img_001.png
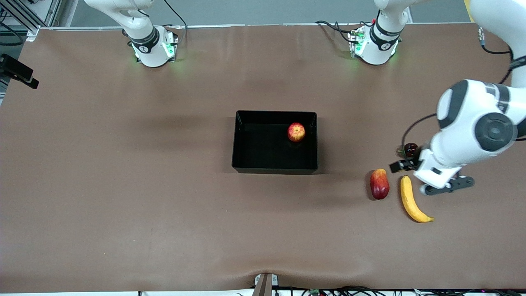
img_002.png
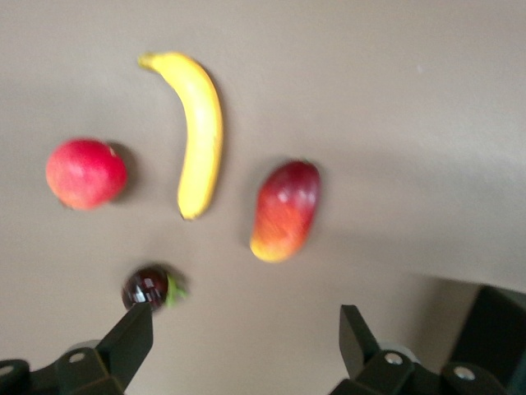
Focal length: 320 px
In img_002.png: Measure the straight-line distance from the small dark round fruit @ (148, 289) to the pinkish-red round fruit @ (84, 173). It's about 0.149 m.
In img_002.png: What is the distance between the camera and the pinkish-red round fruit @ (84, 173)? The camera is 0.334 m from the pinkish-red round fruit @ (84, 173).
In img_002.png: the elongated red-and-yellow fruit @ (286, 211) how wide I'd estimate 0.064 m.
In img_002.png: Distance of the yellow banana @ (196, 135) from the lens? Maybe 0.342 m.
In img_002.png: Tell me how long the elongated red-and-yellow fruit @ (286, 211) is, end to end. close to 0.114 m
